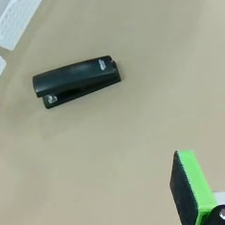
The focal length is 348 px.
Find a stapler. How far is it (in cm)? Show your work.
Location: (76, 80)
Edge pixels: (35, 94), (117, 67)
Size in pixels = √((117 − 35)² + (94 − 67)²) = 86 px
True size ≈ 11.6 cm
Distance from the camera = focal length × true size ÷ size in pixels = 348 × 11.6 ÷ 86 = 46.9 cm
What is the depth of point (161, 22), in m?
0.50
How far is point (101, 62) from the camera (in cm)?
46.7
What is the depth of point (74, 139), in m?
0.48
